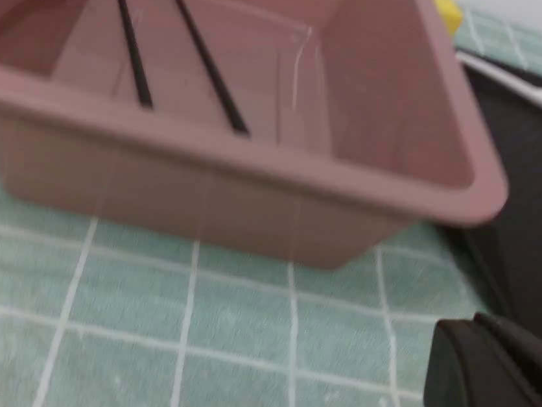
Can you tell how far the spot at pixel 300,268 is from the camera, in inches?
11.1
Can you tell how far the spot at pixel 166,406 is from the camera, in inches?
8.4
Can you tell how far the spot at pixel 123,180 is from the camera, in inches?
8.8
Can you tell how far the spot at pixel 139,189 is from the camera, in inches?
9.0
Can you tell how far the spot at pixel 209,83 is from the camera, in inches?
14.2
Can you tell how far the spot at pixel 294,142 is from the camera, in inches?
13.8
